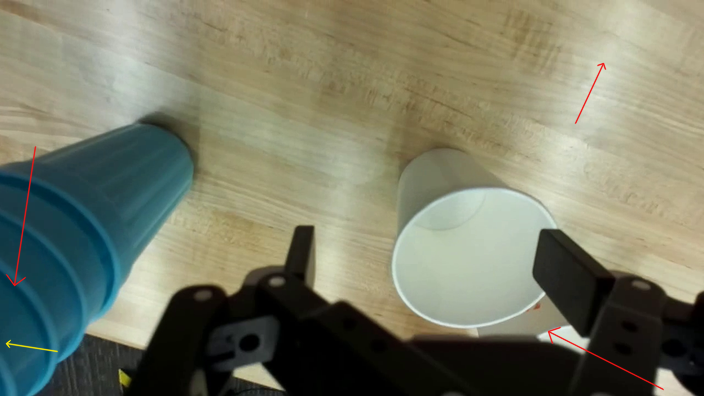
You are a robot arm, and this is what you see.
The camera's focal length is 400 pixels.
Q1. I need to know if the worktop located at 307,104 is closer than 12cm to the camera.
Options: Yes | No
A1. No

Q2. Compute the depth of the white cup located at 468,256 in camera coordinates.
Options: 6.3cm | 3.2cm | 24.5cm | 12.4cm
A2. 24.5cm

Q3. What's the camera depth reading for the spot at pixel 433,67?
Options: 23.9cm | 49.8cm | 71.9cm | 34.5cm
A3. 23.9cm

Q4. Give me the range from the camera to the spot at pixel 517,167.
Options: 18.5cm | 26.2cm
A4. 26.2cm

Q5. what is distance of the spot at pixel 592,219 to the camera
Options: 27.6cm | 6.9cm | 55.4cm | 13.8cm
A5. 27.6cm

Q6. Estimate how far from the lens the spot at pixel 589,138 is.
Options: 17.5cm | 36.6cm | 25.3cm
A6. 25.3cm

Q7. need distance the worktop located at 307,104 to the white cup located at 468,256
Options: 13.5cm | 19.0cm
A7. 13.5cm

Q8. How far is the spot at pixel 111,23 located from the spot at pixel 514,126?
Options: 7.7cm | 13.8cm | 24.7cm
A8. 24.7cm

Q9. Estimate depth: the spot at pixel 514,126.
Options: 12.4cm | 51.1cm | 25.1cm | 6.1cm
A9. 25.1cm

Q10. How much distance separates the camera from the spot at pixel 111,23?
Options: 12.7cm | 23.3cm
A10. 23.3cm

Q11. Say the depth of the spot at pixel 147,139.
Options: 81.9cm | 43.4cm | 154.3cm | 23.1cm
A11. 23.1cm

